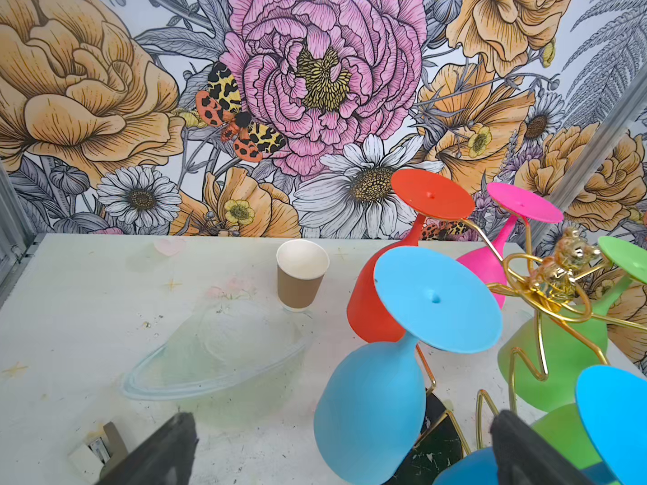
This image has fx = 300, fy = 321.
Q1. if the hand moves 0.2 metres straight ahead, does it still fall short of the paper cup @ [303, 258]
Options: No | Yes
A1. Yes

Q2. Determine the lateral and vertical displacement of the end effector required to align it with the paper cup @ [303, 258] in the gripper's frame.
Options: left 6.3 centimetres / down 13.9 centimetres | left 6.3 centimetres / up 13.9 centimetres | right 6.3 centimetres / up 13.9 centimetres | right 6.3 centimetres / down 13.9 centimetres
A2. left 6.3 centimetres / down 13.9 centimetres

